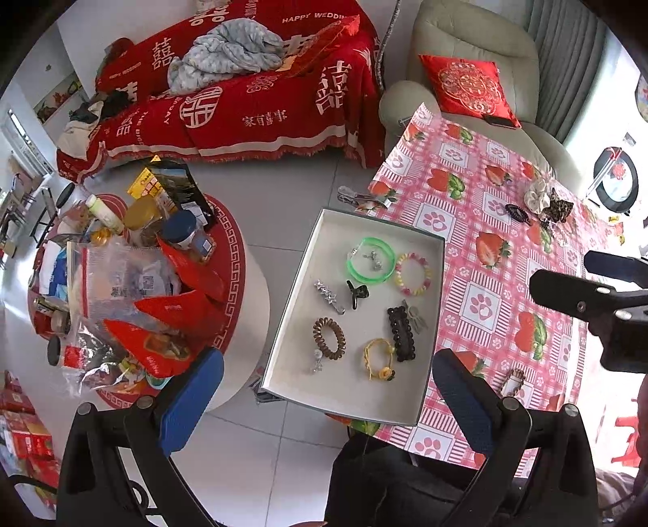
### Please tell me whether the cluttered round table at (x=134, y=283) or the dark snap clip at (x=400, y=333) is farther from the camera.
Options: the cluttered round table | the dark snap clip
the cluttered round table

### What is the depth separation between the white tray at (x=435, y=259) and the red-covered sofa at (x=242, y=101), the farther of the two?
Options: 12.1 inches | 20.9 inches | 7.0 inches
20.9 inches

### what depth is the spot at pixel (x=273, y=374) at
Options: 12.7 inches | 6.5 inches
12.7 inches

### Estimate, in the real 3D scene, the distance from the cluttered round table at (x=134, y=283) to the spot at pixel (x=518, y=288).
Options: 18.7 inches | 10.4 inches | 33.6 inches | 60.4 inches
33.6 inches

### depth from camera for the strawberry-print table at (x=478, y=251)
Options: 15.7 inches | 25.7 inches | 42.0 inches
15.7 inches

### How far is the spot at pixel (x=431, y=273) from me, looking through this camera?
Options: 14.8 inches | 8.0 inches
14.8 inches

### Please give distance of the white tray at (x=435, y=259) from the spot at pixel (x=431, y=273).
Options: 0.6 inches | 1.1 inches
1.1 inches

